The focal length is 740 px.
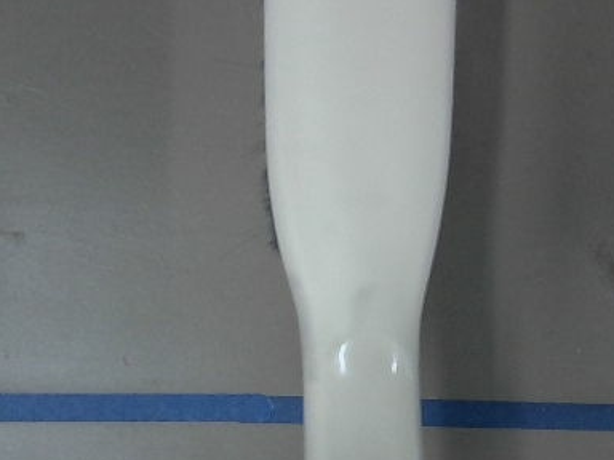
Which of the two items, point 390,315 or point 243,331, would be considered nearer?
point 390,315

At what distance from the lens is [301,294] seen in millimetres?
155

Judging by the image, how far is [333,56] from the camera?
0.498ft

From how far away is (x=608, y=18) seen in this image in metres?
0.264

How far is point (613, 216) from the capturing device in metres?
0.264

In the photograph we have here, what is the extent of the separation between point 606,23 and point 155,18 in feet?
0.506

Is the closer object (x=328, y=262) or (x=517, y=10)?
(x=328, y=262)

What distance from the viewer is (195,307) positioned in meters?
0.255

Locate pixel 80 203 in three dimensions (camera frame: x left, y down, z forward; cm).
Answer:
(7.6, -0.9, 25.3)

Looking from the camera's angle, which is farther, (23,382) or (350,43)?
(23,382)

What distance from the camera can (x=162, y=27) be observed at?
0.254 m

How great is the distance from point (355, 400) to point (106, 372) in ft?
0.443

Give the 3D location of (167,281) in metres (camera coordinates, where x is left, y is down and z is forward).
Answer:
(0.048, 0.018, 0.255)

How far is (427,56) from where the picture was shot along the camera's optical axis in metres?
0.154

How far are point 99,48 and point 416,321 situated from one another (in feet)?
0.515

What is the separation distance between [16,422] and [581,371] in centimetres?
20.0

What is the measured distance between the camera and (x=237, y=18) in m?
0.256

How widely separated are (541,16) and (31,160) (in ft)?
0.591

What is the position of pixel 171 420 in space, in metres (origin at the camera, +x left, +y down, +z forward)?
(0.047, 0.067, 0.255)

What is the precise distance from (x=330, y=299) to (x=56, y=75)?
0.150 meters

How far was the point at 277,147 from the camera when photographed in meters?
0.158
